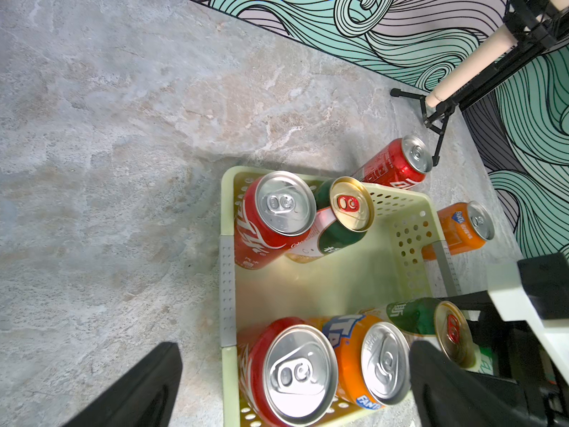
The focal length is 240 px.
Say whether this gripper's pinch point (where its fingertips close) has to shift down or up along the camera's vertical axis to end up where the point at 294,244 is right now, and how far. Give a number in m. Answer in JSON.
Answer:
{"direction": "up", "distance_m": 0.028}

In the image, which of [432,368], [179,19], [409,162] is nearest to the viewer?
[432,368]

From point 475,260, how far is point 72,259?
636 millimetres

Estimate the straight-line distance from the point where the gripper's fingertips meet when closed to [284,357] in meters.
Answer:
0.071

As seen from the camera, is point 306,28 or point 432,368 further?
point 306,28

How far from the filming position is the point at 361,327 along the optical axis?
0.186m

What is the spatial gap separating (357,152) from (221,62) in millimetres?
265

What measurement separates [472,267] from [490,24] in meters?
0.526

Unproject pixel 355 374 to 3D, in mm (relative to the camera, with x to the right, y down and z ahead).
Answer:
(52, 110, 171)

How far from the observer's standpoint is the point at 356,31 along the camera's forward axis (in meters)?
0.519

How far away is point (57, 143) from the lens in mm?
252

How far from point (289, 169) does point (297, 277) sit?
148 mm

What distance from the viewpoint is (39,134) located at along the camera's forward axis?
0.249 metres

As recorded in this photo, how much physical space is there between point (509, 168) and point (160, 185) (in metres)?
0.843

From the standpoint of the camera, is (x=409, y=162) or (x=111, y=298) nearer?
(x=111, y=298)

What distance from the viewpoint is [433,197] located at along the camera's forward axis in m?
0.488

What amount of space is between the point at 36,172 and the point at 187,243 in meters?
0.148

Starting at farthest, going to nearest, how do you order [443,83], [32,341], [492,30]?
[492,30] > [443,83] > [32,341]

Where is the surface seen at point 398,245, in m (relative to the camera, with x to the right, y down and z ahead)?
(0.180, 0.047, 0.369)

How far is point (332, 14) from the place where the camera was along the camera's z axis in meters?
0.483

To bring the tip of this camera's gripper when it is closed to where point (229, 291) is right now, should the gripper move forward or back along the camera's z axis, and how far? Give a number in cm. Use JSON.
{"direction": "forward", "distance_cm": 9.2}

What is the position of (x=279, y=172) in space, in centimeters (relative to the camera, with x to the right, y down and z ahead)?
(-0.4, -3.2, 20.3)

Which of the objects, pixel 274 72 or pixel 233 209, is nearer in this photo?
pixel 233 209

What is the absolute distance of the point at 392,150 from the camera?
307 millimetres

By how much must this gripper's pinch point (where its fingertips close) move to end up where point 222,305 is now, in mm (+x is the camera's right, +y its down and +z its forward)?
(-51, 13, 88)

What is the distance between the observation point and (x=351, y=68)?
1.732ft

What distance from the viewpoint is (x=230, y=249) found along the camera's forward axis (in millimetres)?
197
